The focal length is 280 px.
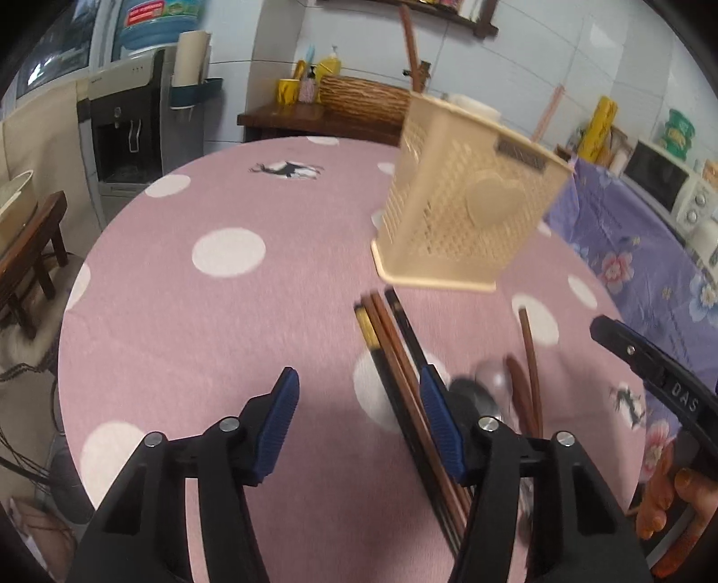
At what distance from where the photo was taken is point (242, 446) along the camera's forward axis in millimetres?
68

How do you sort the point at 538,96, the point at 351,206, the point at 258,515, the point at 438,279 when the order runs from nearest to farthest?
the point at 258,515, the point at 438,279, the point at 351,206, the point at 538,96

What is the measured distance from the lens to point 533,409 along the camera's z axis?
0.581 ft

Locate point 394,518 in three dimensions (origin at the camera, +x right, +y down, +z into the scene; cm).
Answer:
(1.9, 11.9, 11.6)

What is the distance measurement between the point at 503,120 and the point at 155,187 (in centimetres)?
130.7

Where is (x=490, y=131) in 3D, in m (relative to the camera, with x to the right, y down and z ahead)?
(0.084, -0.109, 0.138)

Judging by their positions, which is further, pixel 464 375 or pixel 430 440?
pixel 464 375

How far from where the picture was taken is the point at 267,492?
113 mm

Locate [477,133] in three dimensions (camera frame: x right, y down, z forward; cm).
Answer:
(7.4, -10.6, 14.0)

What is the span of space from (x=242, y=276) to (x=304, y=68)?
1.092 metres

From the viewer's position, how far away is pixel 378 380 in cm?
17.6

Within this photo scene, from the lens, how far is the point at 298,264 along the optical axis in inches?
9.20

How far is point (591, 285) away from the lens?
365 millimetres

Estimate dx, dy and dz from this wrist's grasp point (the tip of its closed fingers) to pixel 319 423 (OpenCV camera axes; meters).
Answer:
(-0.023, 0.036, 0.017)

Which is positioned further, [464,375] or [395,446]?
[464,375]

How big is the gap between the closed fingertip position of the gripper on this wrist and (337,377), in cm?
4.5

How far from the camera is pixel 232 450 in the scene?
0.215 ft

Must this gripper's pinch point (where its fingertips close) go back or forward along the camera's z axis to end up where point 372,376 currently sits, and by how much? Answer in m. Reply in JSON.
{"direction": "forward", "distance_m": 0.047}

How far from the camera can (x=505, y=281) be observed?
0.290 meters

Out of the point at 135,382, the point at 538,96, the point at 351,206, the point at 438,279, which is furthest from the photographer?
the point at 538,96

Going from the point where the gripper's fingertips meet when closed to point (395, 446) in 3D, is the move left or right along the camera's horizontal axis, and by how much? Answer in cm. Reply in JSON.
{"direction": "right", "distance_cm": 2.1}

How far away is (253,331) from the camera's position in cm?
18.0

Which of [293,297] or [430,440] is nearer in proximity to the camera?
[430,440]

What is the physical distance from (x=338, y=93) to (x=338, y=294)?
741mm

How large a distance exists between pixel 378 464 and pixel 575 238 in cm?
110.1

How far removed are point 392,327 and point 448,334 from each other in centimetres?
5.1

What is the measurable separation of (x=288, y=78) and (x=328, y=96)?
39.1 centimetres
